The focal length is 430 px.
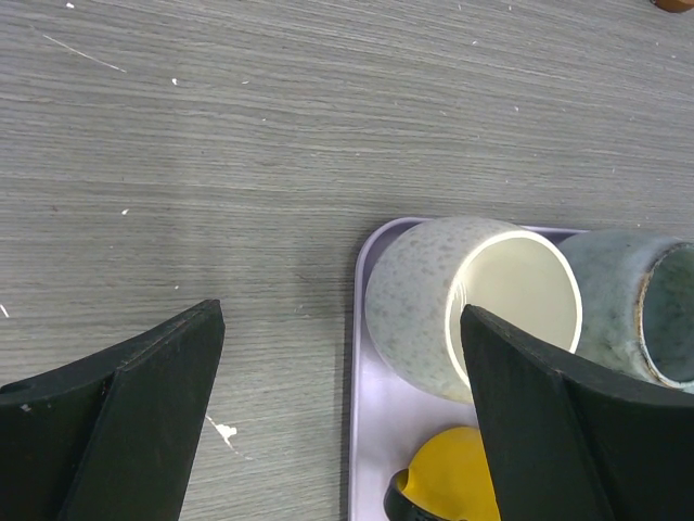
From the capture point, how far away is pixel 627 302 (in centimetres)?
21.6

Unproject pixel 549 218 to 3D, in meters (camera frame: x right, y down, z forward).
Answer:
(0.148, -0.032, 0.309)

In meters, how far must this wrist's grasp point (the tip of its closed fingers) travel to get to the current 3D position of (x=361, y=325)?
0.11

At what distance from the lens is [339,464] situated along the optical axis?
0.828 ft

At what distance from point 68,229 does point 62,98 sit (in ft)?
0.21

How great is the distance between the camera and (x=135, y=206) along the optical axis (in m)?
0.21

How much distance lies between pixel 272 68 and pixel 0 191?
147 mm

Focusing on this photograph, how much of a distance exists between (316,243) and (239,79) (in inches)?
3.91

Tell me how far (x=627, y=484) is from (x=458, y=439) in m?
0.21

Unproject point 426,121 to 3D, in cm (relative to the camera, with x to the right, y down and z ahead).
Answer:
(5.1, -9.1, 27.2)

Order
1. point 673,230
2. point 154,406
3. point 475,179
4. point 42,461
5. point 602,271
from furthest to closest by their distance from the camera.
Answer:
1. point 673,230
2. point 475,179
3. point 602,271
4. point 154,406
5. point 42,461

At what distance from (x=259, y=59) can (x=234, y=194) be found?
0.254ft

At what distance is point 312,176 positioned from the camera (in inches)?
9.69

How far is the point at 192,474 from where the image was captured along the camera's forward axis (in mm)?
223

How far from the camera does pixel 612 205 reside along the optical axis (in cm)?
33.1

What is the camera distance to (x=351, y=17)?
0.25 meters

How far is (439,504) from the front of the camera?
0.20 meters

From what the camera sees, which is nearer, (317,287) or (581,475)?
(581,475)

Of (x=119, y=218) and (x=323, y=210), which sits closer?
(x=119, y=218)

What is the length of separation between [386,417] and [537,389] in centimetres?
18.4

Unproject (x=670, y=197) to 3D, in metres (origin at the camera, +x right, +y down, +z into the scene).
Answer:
(0.274, -0.055, 0.356)

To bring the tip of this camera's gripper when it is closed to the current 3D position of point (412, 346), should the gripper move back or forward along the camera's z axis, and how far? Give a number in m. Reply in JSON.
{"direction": "forward", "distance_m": 0.041}

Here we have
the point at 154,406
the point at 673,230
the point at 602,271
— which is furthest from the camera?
the point at 673,230

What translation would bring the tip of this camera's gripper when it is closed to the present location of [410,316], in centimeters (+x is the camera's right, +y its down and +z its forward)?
(3.0, 0.7, 3.9)

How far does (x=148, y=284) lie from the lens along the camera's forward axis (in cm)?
21.5

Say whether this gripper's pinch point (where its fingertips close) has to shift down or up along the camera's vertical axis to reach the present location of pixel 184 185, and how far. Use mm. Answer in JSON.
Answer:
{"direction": "up", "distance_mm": 57}

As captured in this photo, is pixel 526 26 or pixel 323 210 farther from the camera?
pixel 526 26
